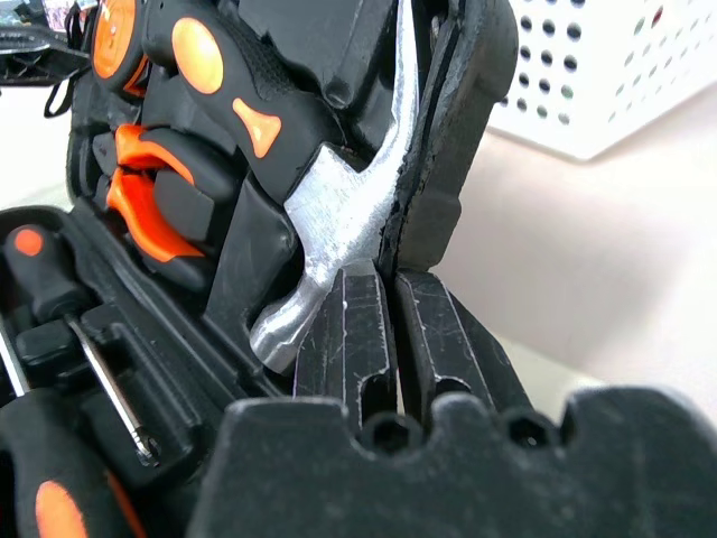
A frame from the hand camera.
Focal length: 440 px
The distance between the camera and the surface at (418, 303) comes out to 79mm.
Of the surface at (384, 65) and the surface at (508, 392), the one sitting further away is the surface at (384, 65).
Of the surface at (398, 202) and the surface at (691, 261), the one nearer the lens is the surface at (398, 202).
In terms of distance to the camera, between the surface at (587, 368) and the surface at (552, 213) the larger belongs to the surface at (552, 213).
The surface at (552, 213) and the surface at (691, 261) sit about 63mm from each other.
